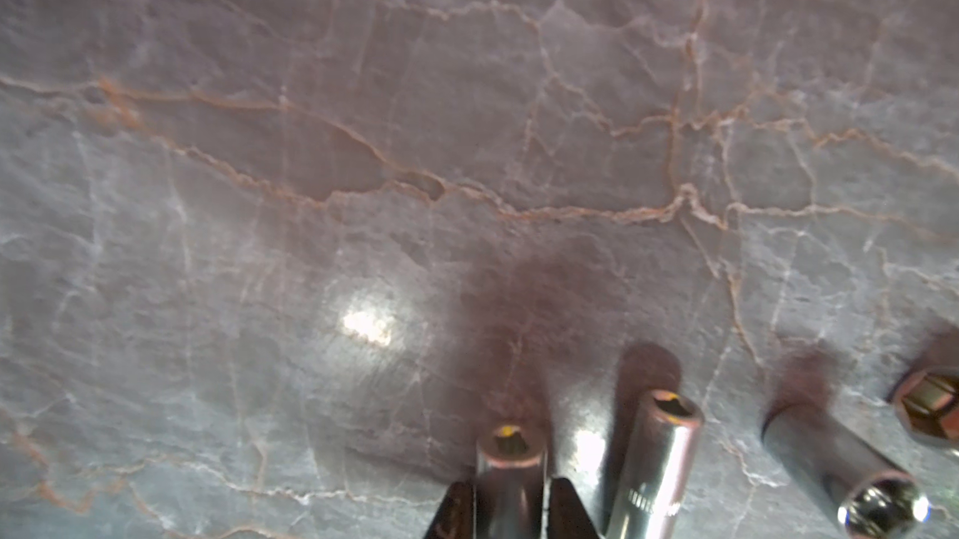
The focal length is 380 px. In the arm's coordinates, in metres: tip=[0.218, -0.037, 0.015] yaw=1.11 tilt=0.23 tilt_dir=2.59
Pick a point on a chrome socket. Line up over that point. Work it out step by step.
Chrome socket: at (508, 509)
Spot straight below the gripper: (511, 498)
Gap right in the image: about -0.001 m
Gap up in the image: about 0.004 m
Image right, in the arm's axes = (cos(yaw), sin(yaw)) = (cos(1.11), sin(1.11)) = (0.445, 0.896)
Image up, in the arm's axes = (-sin(yaw), cos(yaw)) = (-0.896, 0.445)
Move = gap right * image right + gap up * image up = -0.001 * (0.445, 0.896) + 0.004 * (-0.896, 0.445) = (-0.004, 0.001) m
Target = tip + move = (0.218, -0.037) + (-0.004, 0.001) = (0.214, -0.036) m
Distance to move = sqrt((-0.004)^2 + 0.001^2) = 0.004 m
Lined up already (within 0.02 m)? 0.004 < 0.02, so yes
